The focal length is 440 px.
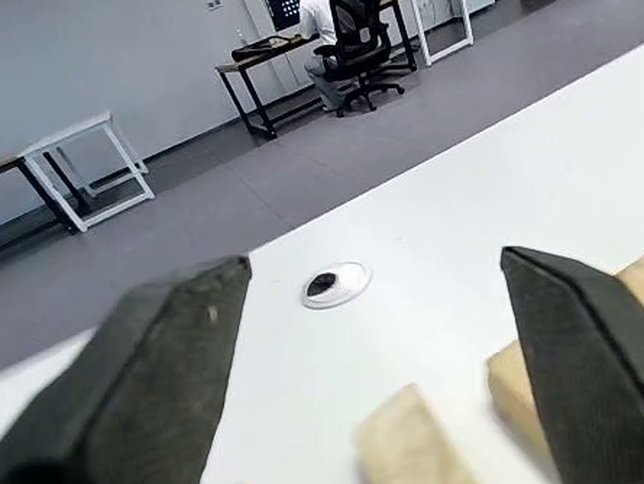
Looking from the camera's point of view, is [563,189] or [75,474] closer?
[75,474]

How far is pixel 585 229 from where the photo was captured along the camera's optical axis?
1.070 ft

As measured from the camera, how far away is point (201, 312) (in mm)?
77

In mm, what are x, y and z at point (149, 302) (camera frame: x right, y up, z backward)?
(-27, -9, -70)

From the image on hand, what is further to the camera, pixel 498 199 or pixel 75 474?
pixel 498 199

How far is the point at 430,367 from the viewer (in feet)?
0.864

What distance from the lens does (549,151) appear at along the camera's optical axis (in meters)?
0.446

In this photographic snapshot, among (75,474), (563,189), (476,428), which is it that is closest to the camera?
(75,474)

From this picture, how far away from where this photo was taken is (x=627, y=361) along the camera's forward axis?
0.183ft

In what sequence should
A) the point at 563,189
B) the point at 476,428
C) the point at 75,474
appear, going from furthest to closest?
the point at 563,189, the point at 476,428, the point at 75,474

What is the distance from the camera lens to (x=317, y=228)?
473 mm

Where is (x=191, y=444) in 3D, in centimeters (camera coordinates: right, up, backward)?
(-2.1, -3.3, -7.1)

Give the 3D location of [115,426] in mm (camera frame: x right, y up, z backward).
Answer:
(-25, -22, -54)

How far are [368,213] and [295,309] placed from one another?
0.150 metres

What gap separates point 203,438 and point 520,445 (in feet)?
0.587

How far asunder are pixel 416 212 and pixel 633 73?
1.166 feet

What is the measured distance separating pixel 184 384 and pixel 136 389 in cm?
1.2

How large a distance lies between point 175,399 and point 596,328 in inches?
2.48

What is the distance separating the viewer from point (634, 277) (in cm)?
22.1

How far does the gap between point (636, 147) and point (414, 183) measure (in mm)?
210

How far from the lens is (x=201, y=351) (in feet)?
0.249

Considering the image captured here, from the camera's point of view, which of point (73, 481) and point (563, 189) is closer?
point (73, 481)

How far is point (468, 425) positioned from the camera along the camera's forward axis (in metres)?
0.219
